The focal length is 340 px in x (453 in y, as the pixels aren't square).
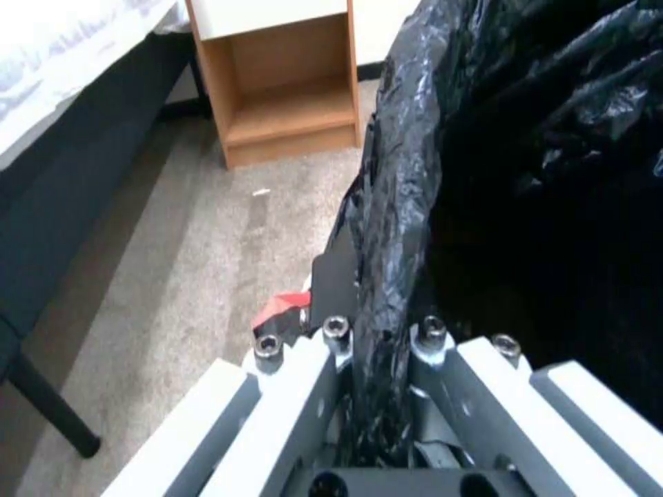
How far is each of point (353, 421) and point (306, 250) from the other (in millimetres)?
659

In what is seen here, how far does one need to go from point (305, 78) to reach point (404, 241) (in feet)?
3.922

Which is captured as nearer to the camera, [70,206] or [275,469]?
[275,469]

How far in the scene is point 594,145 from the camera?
0.166 meters

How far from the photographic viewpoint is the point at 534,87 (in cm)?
15.6

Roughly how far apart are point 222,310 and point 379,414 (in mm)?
626

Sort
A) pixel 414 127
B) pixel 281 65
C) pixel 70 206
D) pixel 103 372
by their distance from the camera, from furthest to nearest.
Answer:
pixel 281 65
pixel 103 372
pixel 70 206
pixel 414 127

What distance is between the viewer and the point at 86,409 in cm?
56.2

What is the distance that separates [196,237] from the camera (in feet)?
2.688

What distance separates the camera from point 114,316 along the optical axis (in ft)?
2.256

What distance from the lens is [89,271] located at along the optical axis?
784 millimetres

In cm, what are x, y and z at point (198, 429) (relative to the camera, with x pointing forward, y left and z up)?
(6.9, 2.7, -2.8)

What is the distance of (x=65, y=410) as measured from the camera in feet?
1.558

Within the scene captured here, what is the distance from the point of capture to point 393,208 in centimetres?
9.0

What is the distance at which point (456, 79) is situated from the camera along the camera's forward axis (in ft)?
0.401

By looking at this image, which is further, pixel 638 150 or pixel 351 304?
pixel 638 150

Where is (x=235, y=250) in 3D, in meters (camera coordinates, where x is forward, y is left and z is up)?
(0.773, 0.215, -0.005)

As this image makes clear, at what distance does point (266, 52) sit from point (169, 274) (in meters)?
0.682

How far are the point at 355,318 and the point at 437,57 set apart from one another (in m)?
0.066

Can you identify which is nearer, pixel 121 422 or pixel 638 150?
pixel 638 150

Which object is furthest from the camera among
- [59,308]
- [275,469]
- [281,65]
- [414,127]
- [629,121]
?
[281,65]

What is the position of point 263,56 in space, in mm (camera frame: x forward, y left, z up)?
(1144, 226, 488)

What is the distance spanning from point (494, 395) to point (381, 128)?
6.6 centimetres
